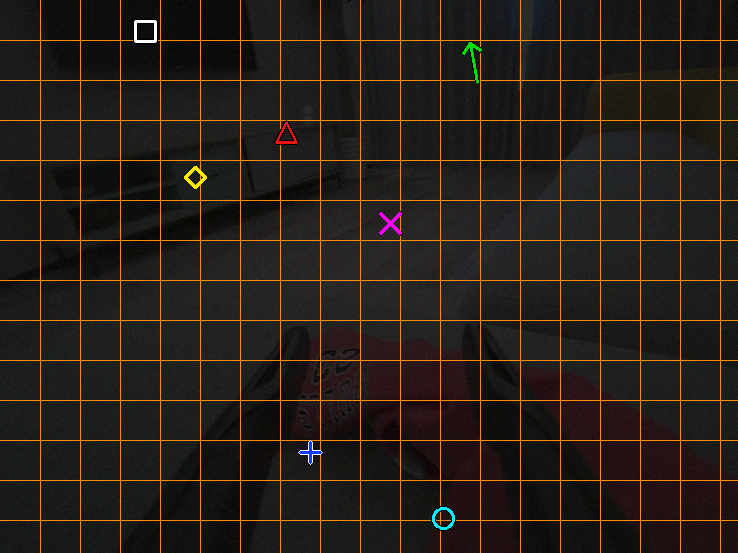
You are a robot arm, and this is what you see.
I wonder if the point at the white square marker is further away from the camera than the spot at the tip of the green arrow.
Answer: no
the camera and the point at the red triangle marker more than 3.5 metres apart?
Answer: no
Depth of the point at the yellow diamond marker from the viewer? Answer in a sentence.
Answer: The camera sees the point at the yellow diamond marker at a depth of 2.08 metres.
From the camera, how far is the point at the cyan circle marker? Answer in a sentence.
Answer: Looking through the camera, the point at the cyan circle marker is about 0.15 metres away.
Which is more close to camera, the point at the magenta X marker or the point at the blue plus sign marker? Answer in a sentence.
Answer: In the depth comparison of the point at the magenta X marker and the point at the blue plus sign marker, the closer one is the point at the blue plus sign marker.
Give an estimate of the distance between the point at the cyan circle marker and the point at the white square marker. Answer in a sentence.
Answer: A straight line from the point at the cyan circle marker to the point at the white square marker would be 2.62 metres long.
